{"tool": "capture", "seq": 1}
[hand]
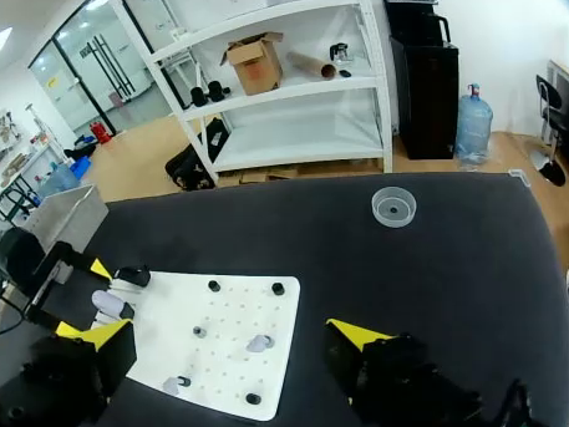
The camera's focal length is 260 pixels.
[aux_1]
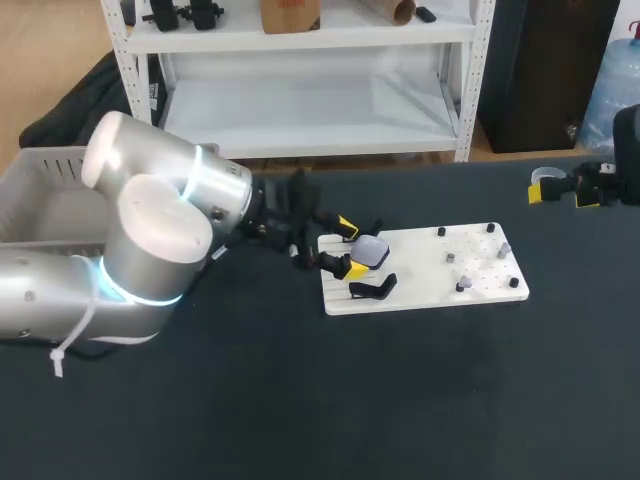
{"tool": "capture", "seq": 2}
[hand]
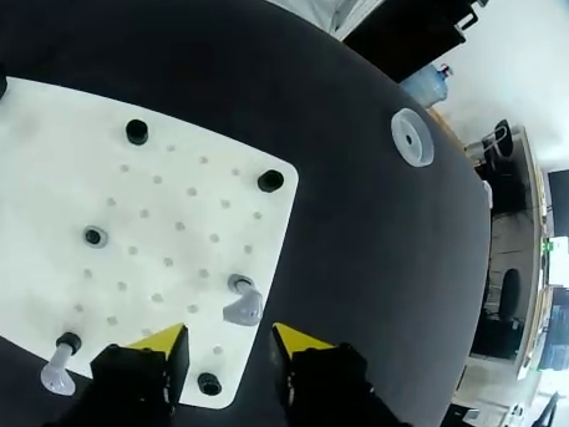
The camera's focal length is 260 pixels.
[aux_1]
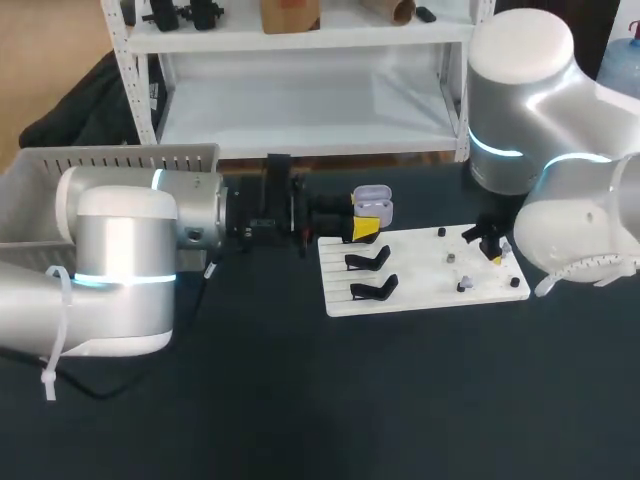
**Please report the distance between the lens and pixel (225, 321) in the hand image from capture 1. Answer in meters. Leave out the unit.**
0.27

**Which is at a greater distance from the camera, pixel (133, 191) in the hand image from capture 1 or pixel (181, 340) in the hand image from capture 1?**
pixel (133, 191) in the hand image from capture 1

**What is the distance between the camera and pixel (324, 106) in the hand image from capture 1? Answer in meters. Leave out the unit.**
1.76

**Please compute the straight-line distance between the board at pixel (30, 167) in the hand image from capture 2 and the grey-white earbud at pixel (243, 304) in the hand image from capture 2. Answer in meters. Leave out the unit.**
0.14

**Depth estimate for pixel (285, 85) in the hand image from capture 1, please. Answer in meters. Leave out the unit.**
1.22

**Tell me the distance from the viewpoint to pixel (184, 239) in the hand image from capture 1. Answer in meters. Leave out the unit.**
0.39

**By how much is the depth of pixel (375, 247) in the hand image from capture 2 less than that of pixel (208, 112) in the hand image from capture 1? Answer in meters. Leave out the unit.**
1.16

